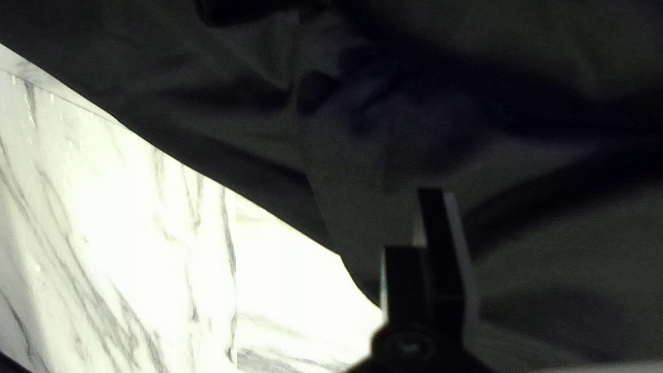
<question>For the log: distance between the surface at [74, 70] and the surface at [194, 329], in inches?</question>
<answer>6.3 inches</answer>
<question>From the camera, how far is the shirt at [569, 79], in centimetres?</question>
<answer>18.6 centimetres</answer>
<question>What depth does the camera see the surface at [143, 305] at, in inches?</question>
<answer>15.9 inches</answer>
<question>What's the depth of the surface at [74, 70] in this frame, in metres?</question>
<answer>0.299 metres</answer>
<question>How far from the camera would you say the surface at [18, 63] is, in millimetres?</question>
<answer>341 millimetres</answer>
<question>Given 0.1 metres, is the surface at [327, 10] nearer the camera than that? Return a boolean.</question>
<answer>false</answer>
